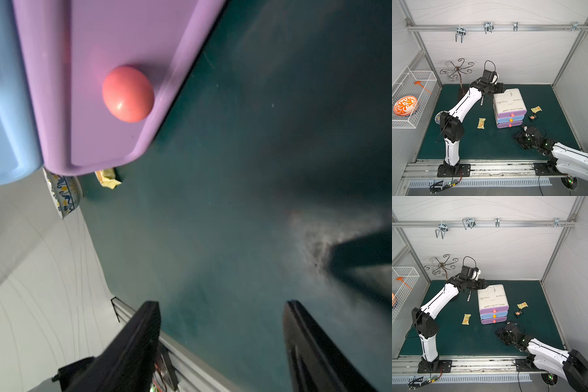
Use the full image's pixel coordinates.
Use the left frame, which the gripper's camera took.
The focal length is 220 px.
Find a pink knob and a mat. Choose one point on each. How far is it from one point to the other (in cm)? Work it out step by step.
Pink knob: at (128, 94), depth ≈ 10.0 cm
Mat: at (234, 238), depth ≈ 14.3 cm
Difference across the image ≈ 8.7 cm
Depth difference = 14.3 - 10.0 = 4.3 cm
Straight-line distance = √(difference across the image² + depth difference²) = √(8.7² + 4.3²) = 9.7 cm
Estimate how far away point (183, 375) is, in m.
0.287
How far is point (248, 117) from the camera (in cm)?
11.0
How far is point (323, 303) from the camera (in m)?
0.109
